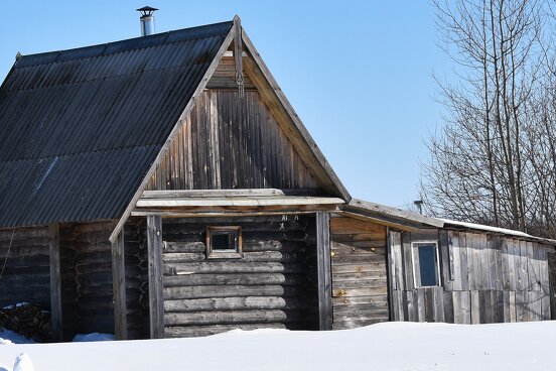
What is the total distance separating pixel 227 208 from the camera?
876 inches

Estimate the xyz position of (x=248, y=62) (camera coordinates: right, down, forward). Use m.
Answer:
(-0.60, -2.48, 23.51)

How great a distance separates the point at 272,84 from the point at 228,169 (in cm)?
197

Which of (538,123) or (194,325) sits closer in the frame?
(194,325)

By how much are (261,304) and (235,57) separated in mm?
4943

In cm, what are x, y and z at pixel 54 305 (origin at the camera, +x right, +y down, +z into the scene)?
(-436, 236, 2252)

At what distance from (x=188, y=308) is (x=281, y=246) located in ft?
7.73

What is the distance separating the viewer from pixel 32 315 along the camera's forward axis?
22.7 meters

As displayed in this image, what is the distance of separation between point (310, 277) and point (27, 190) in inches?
239

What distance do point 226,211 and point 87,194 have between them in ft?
8.96

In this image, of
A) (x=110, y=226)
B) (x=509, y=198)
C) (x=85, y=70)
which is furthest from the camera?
(x=509, y=198)

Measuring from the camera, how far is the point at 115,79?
25.4 m

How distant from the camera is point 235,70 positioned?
23464 mm

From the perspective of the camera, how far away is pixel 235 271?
22963 mm

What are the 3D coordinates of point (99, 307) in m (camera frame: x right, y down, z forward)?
(-3.50, 2.41, 22.66)

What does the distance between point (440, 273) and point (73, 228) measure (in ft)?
29.9

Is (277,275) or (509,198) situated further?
(509,198)

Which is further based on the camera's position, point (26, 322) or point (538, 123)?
point (538, 123)

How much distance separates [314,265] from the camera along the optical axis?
2349cm

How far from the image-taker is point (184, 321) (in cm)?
2242

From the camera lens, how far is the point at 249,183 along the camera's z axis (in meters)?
23.1

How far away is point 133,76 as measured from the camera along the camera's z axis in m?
25.1

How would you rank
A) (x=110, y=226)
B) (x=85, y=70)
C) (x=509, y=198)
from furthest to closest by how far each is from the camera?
(x=509, y=198)
(x=85, y=70)
(x=110, y=226)
